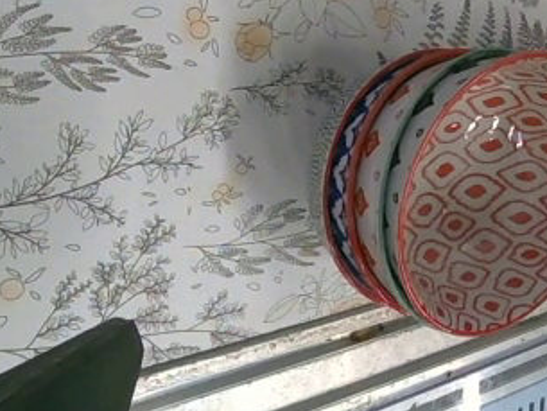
<question>How much is the distance from the spot at (x=260, y=148) to the spot at (x=8, y=45) in inches? Leave out the unit.</question>
<answer>4.5</answer>
<question>For this image, determine the depth of the spot at (x=47, y=212). In inches, please. Leave out the unit.</question>
<answer>11.4</answer>
<question>What distance is the spot at (x=205, y=149) from the camera at in inches? Leave out the unit.</question>
<answer>12.5</answer>
